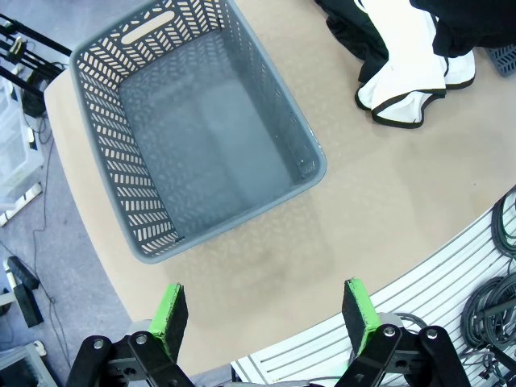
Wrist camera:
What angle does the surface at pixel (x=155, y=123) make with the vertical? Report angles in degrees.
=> 89 degrees
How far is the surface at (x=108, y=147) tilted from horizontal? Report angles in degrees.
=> 88 degrees
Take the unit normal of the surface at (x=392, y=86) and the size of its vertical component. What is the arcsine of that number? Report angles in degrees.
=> 69 degrees
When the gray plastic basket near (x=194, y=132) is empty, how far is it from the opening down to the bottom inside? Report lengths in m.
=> 0.122 meters
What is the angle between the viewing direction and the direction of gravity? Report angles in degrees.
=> 4 degrees
